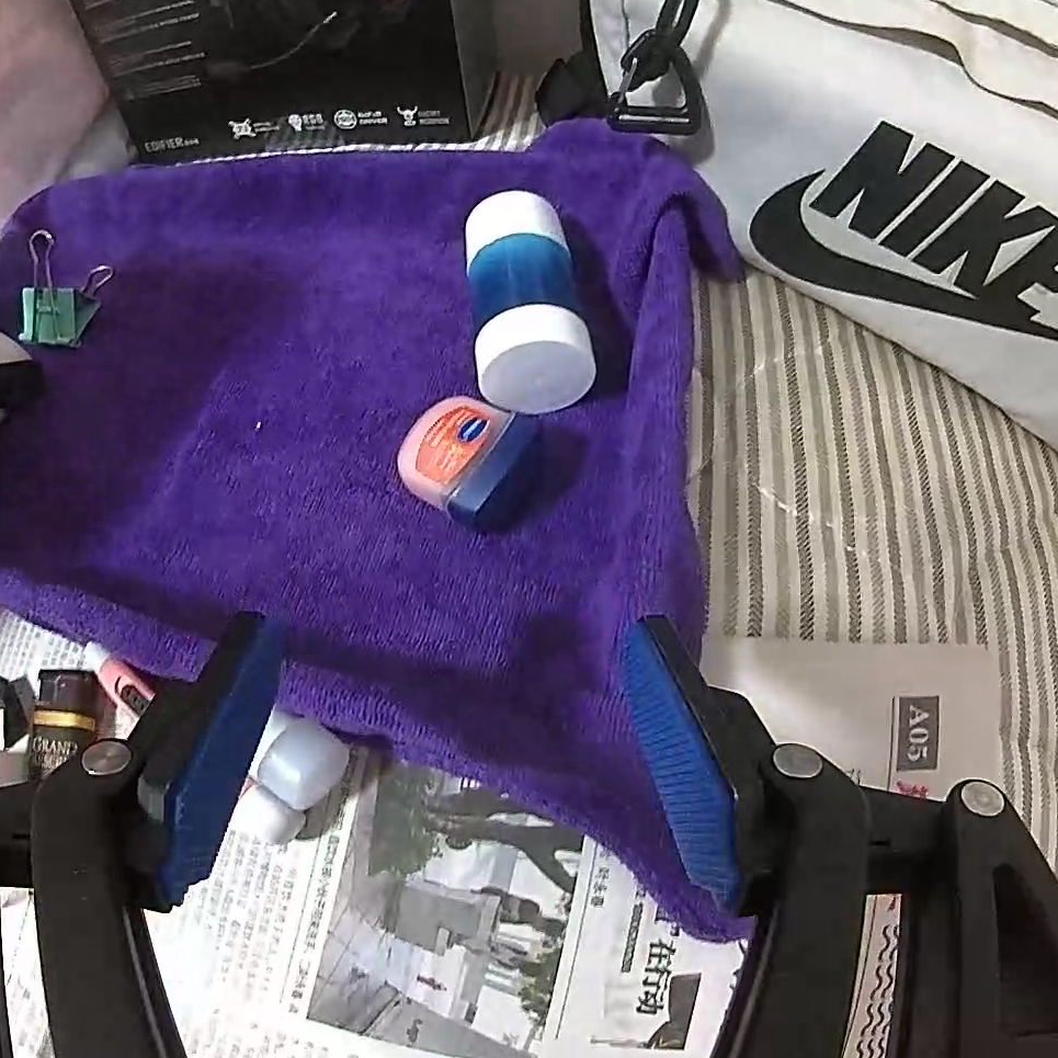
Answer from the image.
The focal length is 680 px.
Pick the nearer of the pink-lidded blue jar located at 466,454 and the clip located at 55,317. pink-lidded blue jar
Is the width of the blue-and-white bottle located at 526,300 above 70 millimetres? Answer yes or no. no
Range to the blue-and-white bottle located at 526,300, in mm? Number only. 199
Tell me the distance from the viewpoint to the white Nike bag located at 932,92. Measure in mm. Number only. 139
